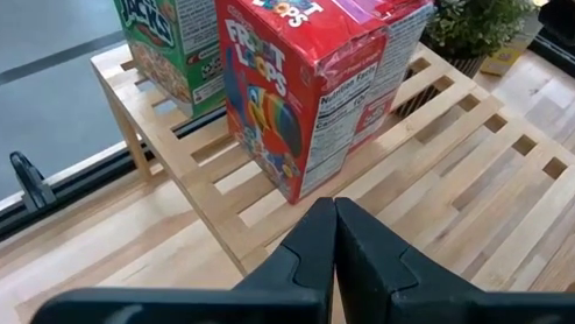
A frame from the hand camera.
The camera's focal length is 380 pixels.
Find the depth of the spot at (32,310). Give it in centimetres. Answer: 34.6 centimetres.
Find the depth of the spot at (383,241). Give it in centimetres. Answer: 7.6 centimetres.
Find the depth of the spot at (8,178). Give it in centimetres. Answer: 130.8 centimetres.
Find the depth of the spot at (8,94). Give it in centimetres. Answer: 150.8 centimetres.
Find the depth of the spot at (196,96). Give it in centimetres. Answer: 25.2 centimetres.
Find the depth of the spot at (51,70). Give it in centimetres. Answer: 160.0 centimetres.
